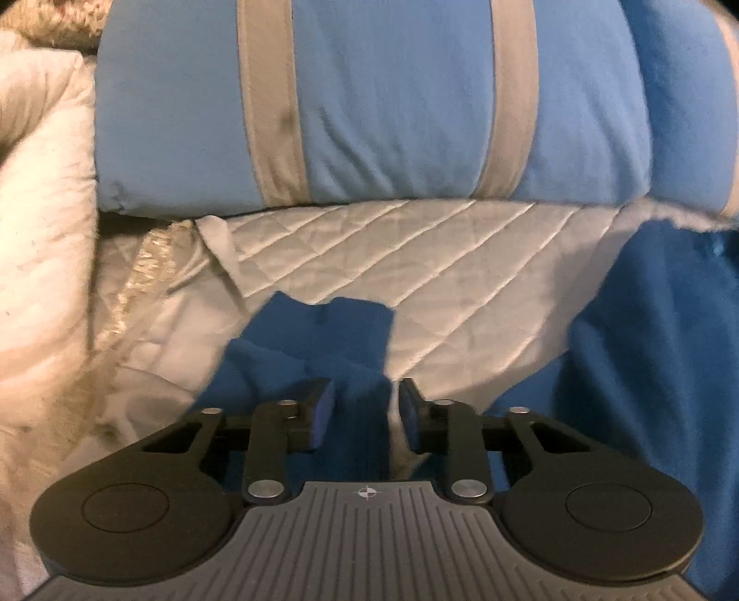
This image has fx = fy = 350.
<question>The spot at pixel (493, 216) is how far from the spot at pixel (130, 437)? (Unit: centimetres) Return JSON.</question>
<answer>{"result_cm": 32.7}</answer>
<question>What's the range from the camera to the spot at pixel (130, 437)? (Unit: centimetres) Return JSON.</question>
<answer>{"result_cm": 14.5}</answer>
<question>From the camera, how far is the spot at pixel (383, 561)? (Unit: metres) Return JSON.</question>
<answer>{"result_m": 0.043}</answer>
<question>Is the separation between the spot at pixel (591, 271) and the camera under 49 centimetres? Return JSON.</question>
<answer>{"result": true}</answer>
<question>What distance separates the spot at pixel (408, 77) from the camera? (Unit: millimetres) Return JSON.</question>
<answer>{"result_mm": 220}</answer>
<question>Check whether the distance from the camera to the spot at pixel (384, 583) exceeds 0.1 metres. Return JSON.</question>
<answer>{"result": false}</answer>
